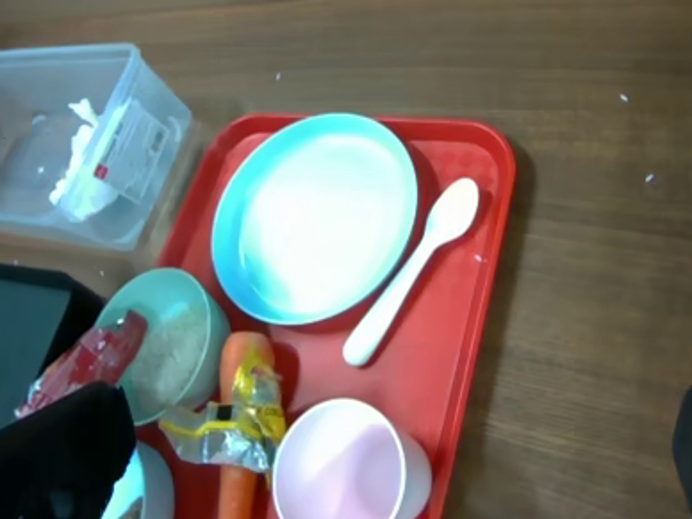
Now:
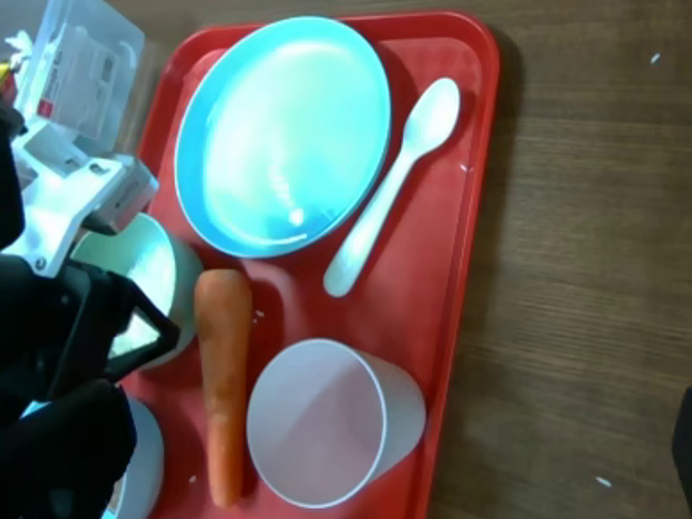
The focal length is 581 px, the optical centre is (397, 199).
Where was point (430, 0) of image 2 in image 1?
[456, 110]
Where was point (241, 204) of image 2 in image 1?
[271, 274]
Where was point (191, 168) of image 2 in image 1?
[228, 238]
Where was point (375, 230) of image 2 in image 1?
[394, 308]
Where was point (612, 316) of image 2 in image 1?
[606, 401]
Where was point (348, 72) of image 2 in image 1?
[380, 165]
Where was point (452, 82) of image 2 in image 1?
[472, 182]
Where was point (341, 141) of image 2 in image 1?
[369, 225]
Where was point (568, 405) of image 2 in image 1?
[564, 482]
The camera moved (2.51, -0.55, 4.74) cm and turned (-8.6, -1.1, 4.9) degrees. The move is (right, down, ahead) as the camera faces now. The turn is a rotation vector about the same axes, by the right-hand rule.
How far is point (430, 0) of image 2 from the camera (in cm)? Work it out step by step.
Match in image 1: (456, 110)
Lens distortion: small
Corrected for the turn = (456, 110) rotated by (8.6, 1.1, -4.9) degrees = (458, 12)
Disparity in x = 458 - 430 = 28 px
Pixels from centre = 458 - 397 = 61 px
Depth = (focal length × move right - pixels from centre × move ahead) / disparity = (581 × 2.51 - 61 × 4.74) / 28 = (1458.31 - 289.14) / 28 = 1169.17 / 28 = 41.8 cm
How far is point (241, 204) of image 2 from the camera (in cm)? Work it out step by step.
Match in image 1: (271, 274)
Lens distortion: small
Corrected for the turn = (271, 274) rotated by (8.6, 1.1, -4.9) degrees = (287, 196)
Disparity in x = 287 - 241 = 46 px
Pixels from centre = 287 - 397 = -110 px
Depth = (focal length × move right - pixels from centre × move ahead) / disparity = (581 × 2.51 - (-110) × 4.74) / 46 = (1458.31 - (-521.4)) / 46 = 1979.71 / 46 = 43.0 cm
